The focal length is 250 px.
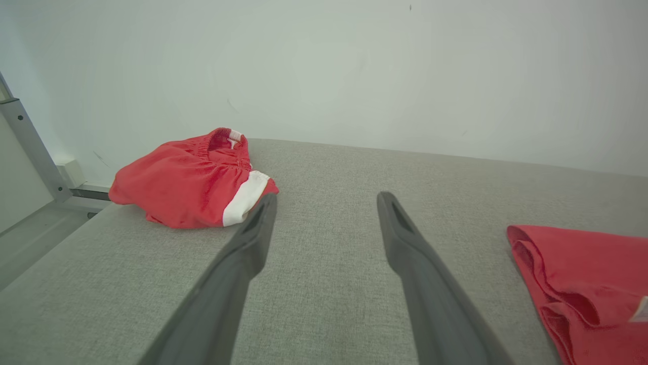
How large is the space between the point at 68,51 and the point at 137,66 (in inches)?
7.76

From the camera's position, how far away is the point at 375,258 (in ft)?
0.744

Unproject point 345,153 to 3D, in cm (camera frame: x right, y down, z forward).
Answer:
(3.4, -6.7, 42.4)

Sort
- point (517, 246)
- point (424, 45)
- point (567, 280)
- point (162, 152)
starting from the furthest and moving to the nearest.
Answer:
1. point (424, 45)
2. point (162, 152)
3. point (517, 246)
4. point (567, 280)

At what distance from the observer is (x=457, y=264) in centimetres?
22.3

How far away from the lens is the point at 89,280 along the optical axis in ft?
0.680

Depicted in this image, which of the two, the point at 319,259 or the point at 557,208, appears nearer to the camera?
the point at 319,259

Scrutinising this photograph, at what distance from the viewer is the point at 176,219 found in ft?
0.790

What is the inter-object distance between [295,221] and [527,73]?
60.1 cm

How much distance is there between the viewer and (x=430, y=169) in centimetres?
37.8

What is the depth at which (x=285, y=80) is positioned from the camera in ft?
1.866

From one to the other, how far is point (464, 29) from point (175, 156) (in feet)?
1.895

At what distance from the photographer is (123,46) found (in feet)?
1.848

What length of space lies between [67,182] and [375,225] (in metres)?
0.983

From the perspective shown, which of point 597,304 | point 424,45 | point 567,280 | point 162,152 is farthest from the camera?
point 424,45

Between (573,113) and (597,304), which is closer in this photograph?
(597,304)

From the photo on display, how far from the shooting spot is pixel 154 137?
0.675 meters

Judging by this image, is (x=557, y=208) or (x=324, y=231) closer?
(x=324, y=231)

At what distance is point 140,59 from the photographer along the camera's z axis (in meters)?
0.575

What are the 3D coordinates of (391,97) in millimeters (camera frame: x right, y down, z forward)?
(150, -220, 564)

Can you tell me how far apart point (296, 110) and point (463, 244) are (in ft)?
1.591

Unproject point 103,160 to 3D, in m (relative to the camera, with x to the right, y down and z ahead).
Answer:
(-0.693, -0.098, 0.731)

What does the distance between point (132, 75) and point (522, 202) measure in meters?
0.853
